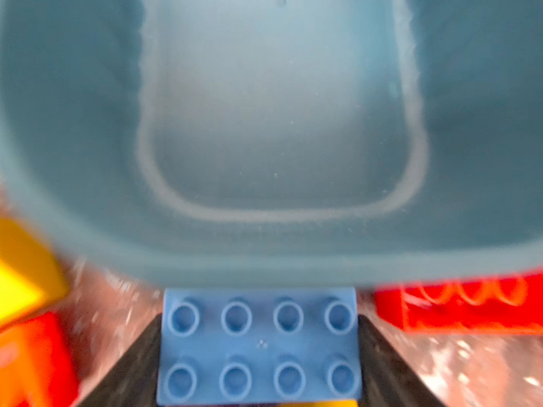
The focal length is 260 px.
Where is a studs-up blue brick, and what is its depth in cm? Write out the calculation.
Position in the image: (263, 345)
Endpoints: (161, 347), (358, 346)
Apparent size = sqrt((358 - 161)^2 + (347 - 346)^2) = 197 px
Physical size ≈ 5.4 cm
Distance from the camera = focal length * physical size / apparent size = 260 * 5.4 / 197 = 7.1 cm
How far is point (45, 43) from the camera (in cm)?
6.8
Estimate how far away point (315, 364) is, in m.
0.07
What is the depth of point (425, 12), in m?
0.13
